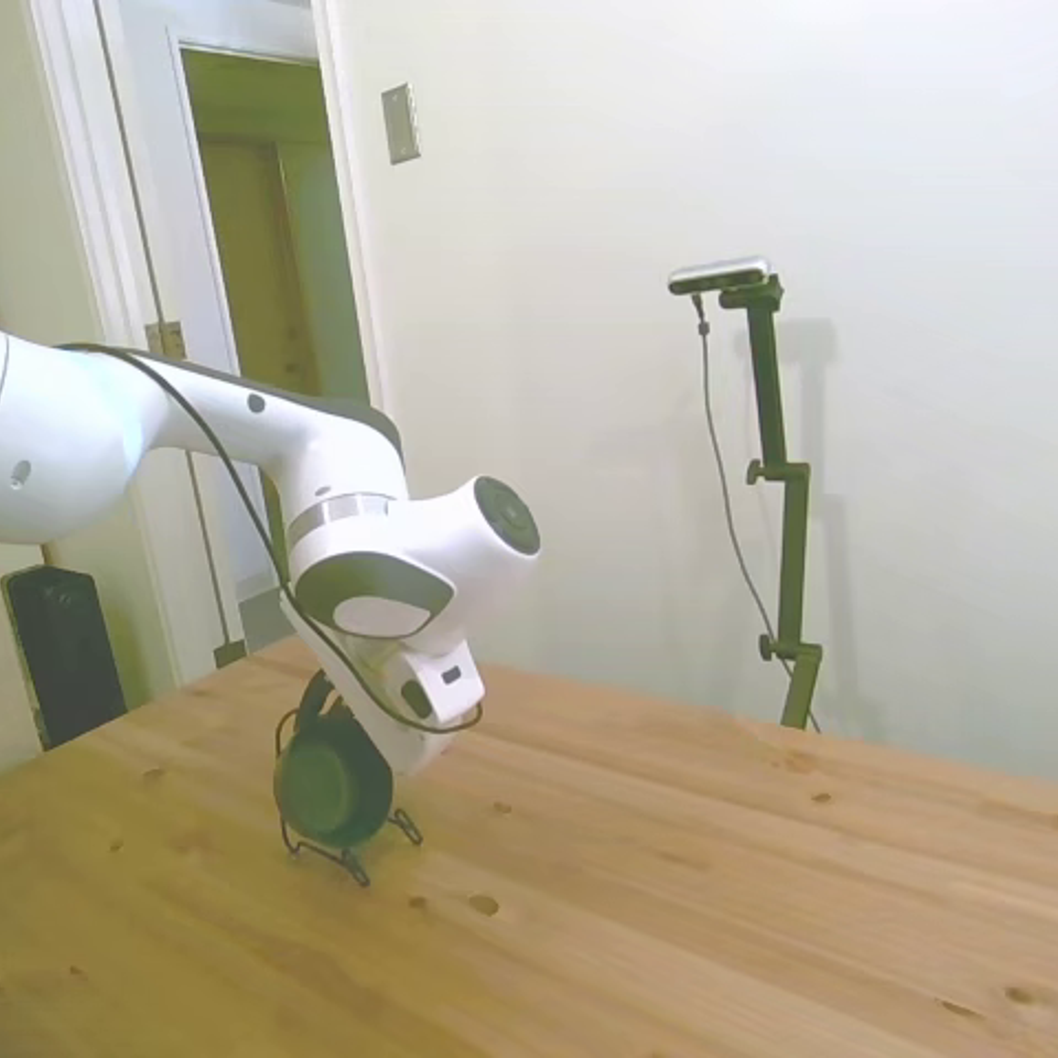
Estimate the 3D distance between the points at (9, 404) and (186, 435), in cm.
16.7
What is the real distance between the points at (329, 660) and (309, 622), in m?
0.037
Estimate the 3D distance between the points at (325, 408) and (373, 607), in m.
0.154
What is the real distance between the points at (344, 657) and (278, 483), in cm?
17.9
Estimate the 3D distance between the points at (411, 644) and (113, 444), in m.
0.287
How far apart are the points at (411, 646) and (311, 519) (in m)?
0.141
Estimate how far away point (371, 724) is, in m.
0.742
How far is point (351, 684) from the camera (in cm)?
74.7
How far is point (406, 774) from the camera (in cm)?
72.8
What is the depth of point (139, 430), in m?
0.486
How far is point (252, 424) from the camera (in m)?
0.600
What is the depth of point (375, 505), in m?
0.591
